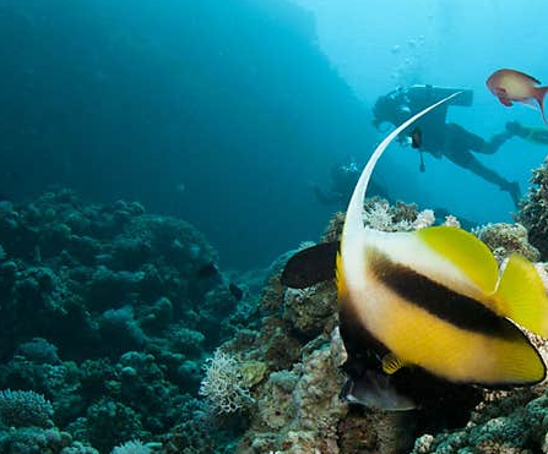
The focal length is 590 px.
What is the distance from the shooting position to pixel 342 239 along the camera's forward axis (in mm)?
1123

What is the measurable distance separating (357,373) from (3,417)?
862cm

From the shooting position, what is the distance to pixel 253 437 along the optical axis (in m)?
3.74

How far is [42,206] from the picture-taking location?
20161mm

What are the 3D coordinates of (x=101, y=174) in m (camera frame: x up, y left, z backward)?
(3.02, 10.42, -38.57)

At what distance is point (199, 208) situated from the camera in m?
40.6

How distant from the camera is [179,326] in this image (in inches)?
570

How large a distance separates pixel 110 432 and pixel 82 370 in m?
2.56

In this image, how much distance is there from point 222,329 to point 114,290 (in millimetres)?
3168

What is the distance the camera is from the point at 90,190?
3746 centimetres

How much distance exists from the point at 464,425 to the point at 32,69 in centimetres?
4215

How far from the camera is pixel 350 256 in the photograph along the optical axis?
110 centimetres

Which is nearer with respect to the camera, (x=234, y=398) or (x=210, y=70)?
(x=234, y=398)

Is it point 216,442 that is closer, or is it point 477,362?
point 477,362

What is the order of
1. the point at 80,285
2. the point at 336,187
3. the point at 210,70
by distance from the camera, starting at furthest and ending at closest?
the point at 210,70
the point at 336,187
the point at 80,285

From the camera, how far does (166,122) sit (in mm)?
43298

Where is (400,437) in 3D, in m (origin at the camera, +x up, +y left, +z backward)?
(-1.16, -0.69, -3.10)

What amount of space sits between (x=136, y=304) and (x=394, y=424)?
12854 millimetres

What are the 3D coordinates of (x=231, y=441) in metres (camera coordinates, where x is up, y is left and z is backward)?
(-1.86, 0.37, -5.02)

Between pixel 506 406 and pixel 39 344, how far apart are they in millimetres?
11321

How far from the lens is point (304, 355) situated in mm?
4225

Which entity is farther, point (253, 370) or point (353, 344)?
point (253, 370)

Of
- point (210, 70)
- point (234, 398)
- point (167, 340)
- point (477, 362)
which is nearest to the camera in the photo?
point (477, 362)
